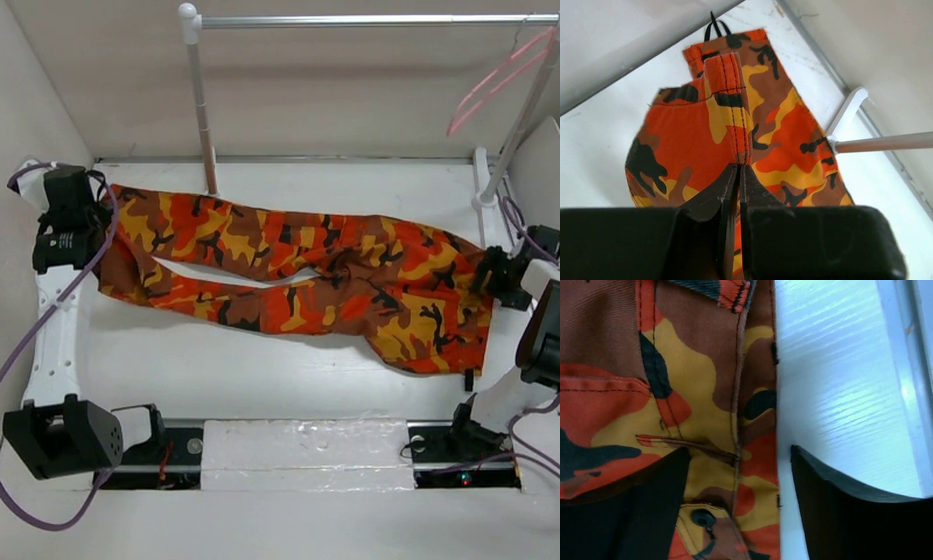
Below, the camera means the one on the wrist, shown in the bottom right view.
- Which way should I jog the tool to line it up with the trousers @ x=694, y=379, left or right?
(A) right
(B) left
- (B) left
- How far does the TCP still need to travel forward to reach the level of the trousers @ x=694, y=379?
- 1.1 centimeters
